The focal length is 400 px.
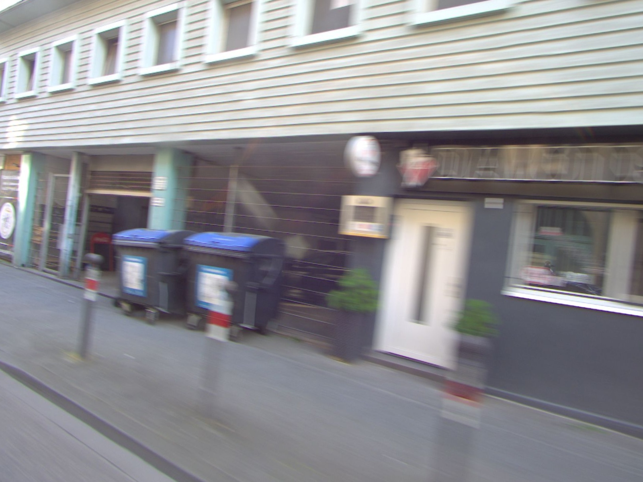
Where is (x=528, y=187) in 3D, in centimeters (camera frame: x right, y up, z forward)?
(233, 58, 435)

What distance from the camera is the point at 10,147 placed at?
1131cm

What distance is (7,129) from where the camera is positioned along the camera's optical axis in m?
11.5

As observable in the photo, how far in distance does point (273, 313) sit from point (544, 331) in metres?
3.57

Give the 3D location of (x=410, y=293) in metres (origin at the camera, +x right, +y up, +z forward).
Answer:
(1.23, -0.69, 5.33)

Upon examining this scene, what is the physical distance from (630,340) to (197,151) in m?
6.91

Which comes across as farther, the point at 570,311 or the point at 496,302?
the point at 496,302

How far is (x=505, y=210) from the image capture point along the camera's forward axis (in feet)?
14.8

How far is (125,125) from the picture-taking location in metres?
8.27

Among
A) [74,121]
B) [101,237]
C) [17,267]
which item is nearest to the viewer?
[74,121]

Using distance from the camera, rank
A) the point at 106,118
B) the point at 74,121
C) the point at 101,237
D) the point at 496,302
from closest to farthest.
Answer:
1. the point at 496,302
2. the point at 106,118
3. the point at 74,121
4. the point at 101,237

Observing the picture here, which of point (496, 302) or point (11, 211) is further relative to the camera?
point (11, 211)

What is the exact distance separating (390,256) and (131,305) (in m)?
4.19

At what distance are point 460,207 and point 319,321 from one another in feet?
15.3

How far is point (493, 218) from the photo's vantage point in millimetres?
4556

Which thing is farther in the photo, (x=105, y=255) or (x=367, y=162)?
(x=105, y=255)

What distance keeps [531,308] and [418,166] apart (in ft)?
6.92

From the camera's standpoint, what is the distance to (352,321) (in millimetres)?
5062

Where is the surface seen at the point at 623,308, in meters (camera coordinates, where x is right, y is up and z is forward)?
(3.15, -0.67, 3.96)

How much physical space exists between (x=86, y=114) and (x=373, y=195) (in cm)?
739

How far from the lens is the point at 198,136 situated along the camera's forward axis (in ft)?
23.0

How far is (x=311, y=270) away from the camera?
237 inches

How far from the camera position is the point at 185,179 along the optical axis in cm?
811
